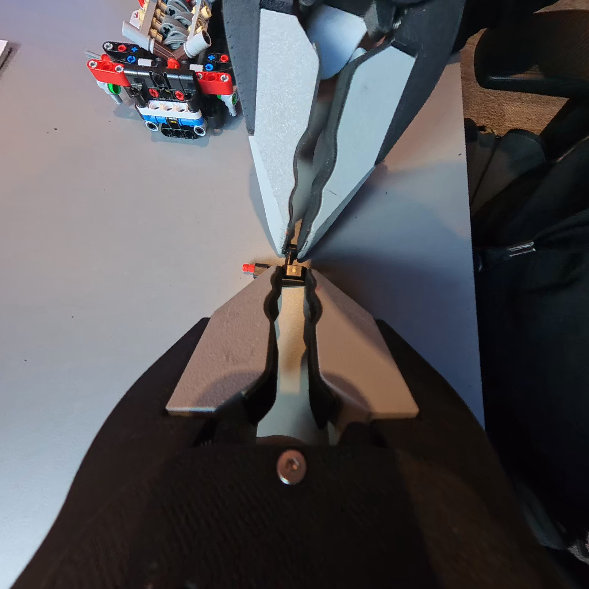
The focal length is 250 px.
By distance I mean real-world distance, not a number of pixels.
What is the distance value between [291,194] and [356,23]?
2.83 inches

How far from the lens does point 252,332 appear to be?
0.290 ft

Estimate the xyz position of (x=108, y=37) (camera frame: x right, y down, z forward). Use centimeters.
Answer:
(-14.3, -19.7, 18.9)

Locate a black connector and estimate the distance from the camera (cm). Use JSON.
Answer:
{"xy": [293, 271], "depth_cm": 14.9}

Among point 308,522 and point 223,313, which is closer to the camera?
point 308,522

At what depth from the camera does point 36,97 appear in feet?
0.576

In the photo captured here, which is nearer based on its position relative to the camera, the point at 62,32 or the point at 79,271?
the point at 79,271

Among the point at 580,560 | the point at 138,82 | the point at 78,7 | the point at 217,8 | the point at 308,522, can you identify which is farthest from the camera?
the point at 580,560

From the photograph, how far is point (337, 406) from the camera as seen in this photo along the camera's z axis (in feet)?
0.223

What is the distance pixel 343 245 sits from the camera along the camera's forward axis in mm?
162

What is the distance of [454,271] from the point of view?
161 millimetres

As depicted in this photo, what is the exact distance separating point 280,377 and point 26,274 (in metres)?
0.165

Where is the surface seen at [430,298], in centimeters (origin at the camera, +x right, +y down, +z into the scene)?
(8.6, 0.2, 15.6)

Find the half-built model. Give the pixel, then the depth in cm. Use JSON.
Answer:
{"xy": [165, 86], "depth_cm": 14.6}

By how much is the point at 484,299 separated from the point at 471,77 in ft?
4.587

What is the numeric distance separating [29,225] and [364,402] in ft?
0.717

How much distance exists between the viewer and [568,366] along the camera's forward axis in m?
0.154

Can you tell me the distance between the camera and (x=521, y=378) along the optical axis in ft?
0.594

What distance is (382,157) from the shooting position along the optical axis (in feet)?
0.395
